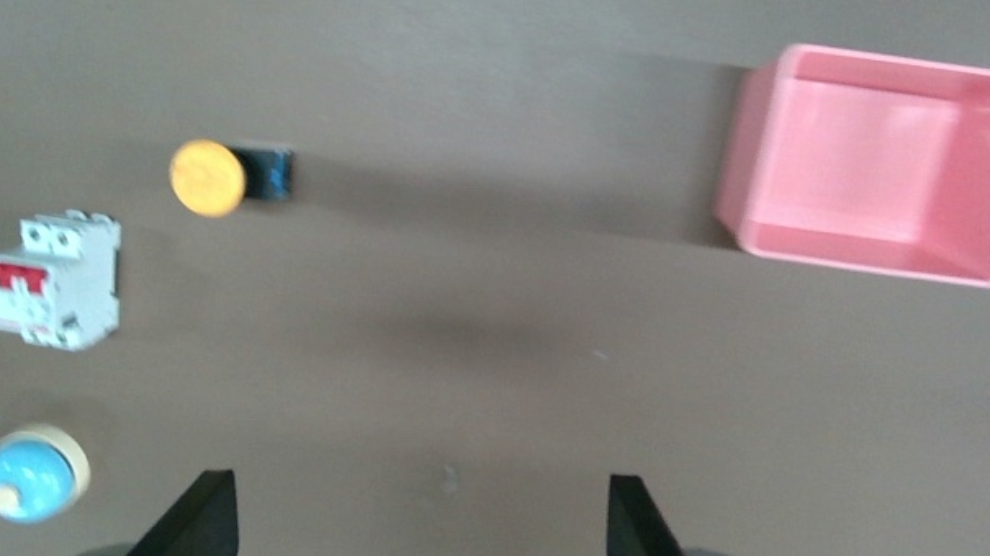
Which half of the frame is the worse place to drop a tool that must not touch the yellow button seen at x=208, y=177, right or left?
left
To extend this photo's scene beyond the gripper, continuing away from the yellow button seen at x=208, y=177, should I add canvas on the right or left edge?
right
